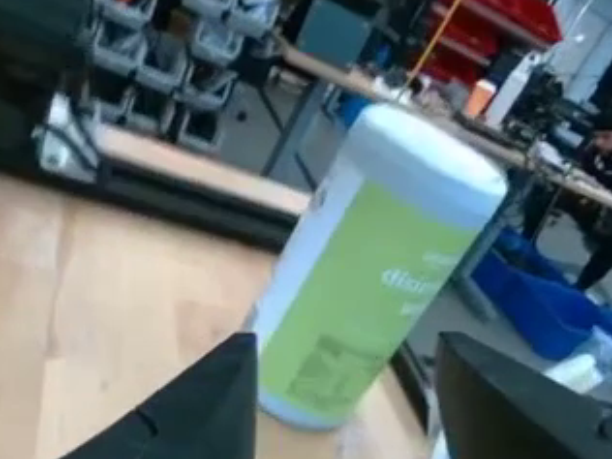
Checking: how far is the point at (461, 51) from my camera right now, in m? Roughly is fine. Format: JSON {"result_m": 4.5}
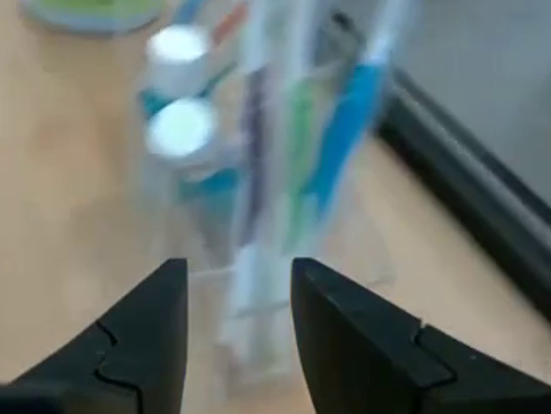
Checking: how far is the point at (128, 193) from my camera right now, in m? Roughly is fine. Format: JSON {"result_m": 0.3}
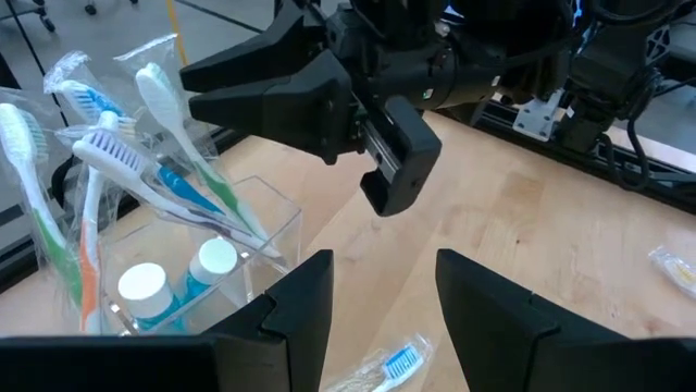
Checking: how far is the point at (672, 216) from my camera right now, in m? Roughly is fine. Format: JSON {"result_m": 0.4}
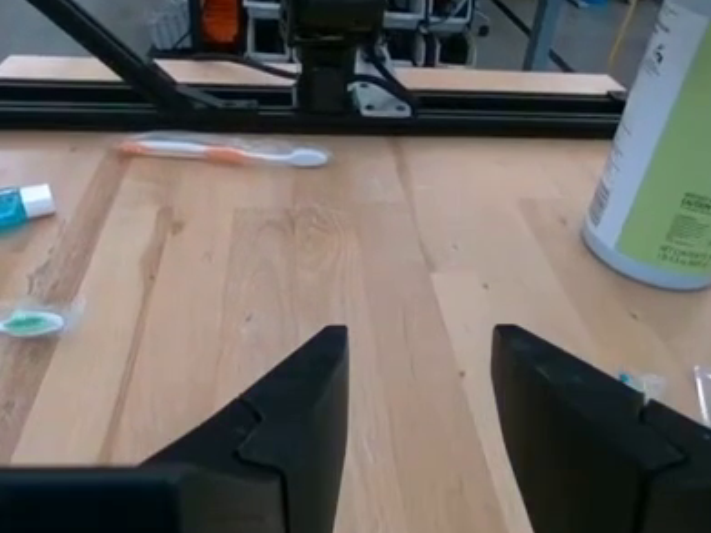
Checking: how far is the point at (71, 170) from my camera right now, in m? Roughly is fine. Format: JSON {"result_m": 0.5}
